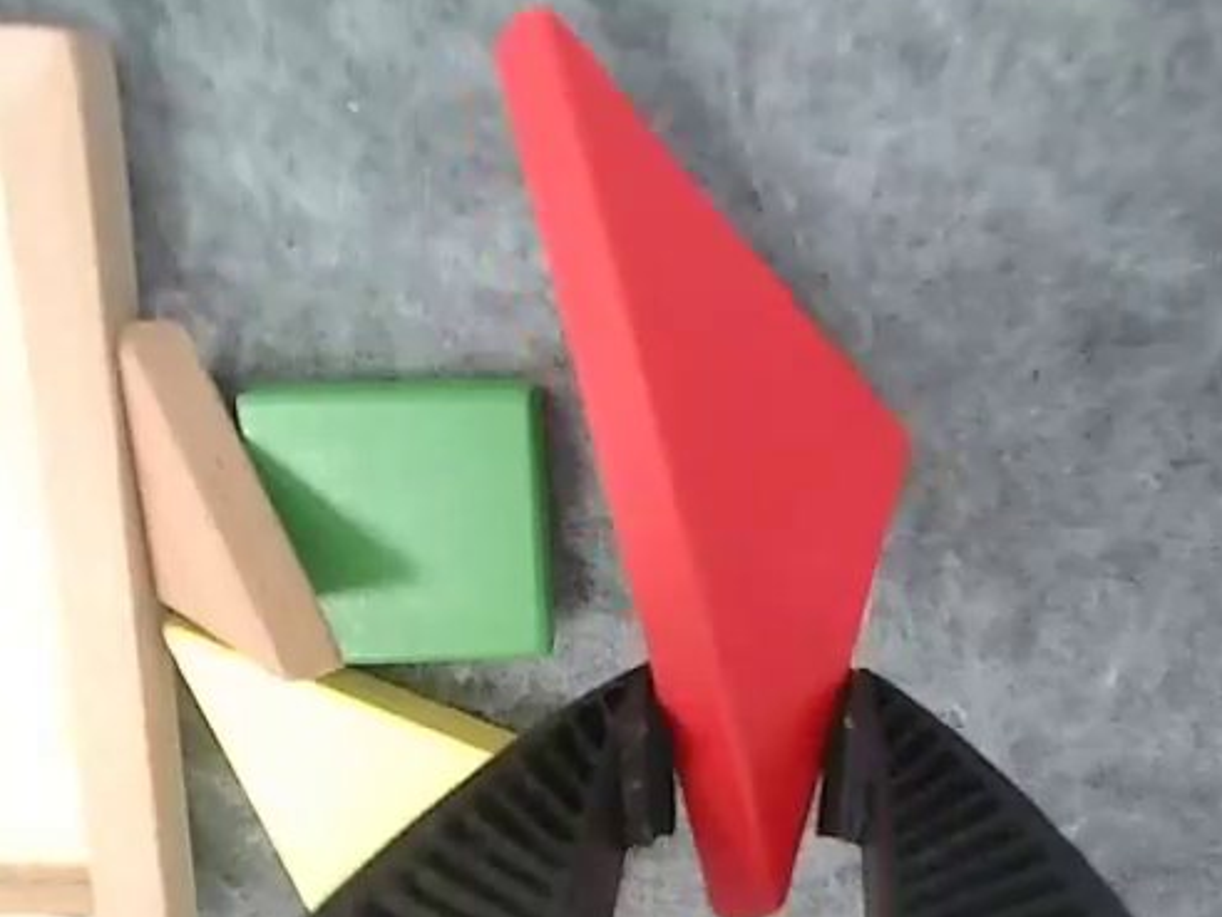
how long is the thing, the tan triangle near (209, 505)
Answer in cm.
Approx. 4.4 cm.
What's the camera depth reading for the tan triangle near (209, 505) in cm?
Approx. 13.4 cm.
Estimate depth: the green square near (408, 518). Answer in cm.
Approx. 14.2 cm.
